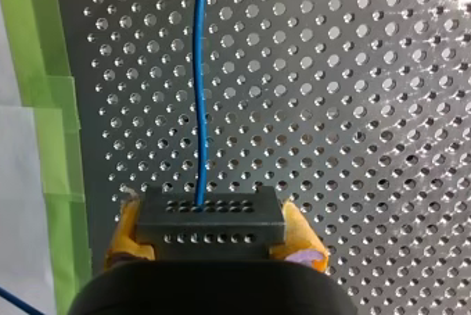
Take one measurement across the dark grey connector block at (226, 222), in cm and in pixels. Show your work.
Actual size ~ 4.1 cm
Opposite edges: (137, 222), (283, 222)
Apparent size = 283 - 137 = 146 px
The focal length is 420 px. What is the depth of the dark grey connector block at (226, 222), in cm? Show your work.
Distance = focal length * actual size / apparent size = 420 * 4.1 / 146 = 11.8 cm
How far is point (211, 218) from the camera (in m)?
0.118
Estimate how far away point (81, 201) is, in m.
0.388
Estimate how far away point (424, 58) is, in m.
0.307
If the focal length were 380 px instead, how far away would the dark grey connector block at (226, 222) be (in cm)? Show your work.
Distance = focal length * actual size / apparent size = 380 * 4.1 / 146 = 10.7 cm
